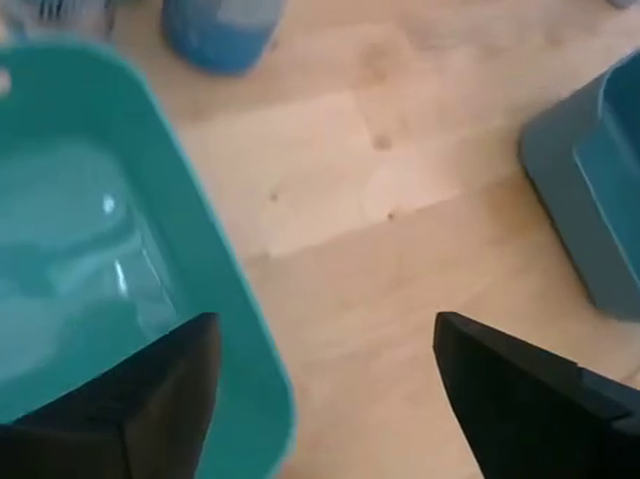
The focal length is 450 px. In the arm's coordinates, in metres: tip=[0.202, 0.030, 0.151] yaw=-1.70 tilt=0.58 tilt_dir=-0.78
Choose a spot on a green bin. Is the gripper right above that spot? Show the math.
Green bin: pixel (16, 279)
Going straight down, the gripper lands at: (197, 316)
Offset right in the image ≈ -0.093 m
Offset up in the image ≈ 0.020 m
Image right, in the arm's axes = (cos(yaw), sin(yaw)) = (cos(-1.70), sin(-1.70)) = (-0.129, -0.992)
Image up, in the arm's axes = (-sin(yaw), cos(yaw)) = (0.992, -0.129)
Move = offset right * image right + offset up * image up = -0.093 * (-0.129, -0.992) + 0.020 * (0.992, -0.129) = (0.032, 0.090) m
New position = tip + move = (0.202, 0.030) + (0.032, 0.090) = (0.234, 0.120) m
Length of the move = sqrt(0.032^2 + 0.090^2) = 0.096 m
Lined up (within 0.02 m)? 0.096 >= 0.02, so no
